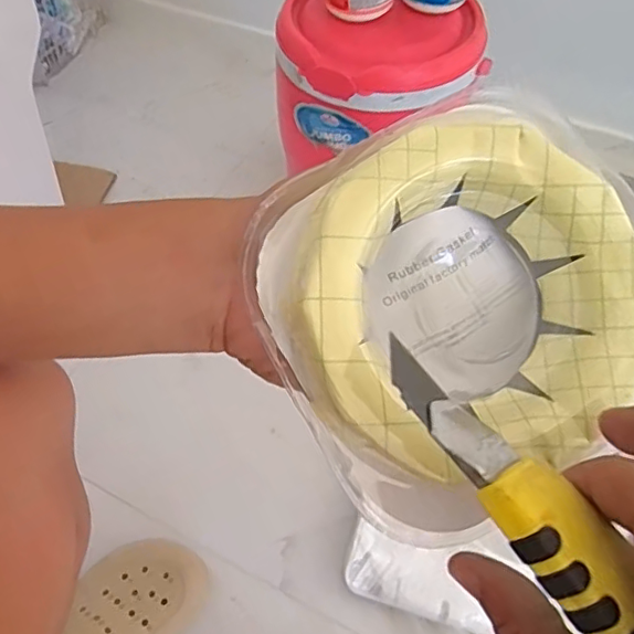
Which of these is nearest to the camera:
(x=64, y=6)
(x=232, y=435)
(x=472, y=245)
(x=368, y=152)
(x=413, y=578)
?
(x=368, y=152)

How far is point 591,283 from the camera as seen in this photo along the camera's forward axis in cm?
22.5

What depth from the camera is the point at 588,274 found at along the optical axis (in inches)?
8.86

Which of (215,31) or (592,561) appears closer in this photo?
(592,561)

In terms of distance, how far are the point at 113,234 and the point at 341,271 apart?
0.324 ft

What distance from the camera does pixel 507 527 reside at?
0.161 m

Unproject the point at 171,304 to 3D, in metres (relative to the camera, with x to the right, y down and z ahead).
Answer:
(-0.057, -0.005, 0.238)

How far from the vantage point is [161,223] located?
0.241 meters

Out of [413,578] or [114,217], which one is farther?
[413,578]

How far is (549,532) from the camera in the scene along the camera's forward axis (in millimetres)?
159

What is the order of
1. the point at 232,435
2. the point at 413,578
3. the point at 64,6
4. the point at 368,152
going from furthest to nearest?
the point at 64,6 → the point at 232,435 → the point at 413,578 → the point at 368,152

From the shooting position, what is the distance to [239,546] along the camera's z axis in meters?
0.714

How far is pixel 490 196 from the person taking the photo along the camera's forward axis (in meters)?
0.223

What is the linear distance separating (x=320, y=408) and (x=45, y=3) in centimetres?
116.6

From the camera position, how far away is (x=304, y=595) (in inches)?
26.71

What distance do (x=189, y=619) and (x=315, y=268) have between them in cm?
53.6

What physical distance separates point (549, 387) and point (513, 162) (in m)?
0.078

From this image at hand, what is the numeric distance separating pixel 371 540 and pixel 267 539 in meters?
0.121

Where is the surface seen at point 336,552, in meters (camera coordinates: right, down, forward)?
(0.020, 0.260, 0.696)

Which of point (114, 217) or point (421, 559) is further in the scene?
point (421, 559)

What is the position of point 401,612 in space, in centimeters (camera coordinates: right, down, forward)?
(8.6, 30.7, 66.3)

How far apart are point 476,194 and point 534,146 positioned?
0.94 inches

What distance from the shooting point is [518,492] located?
0.161m
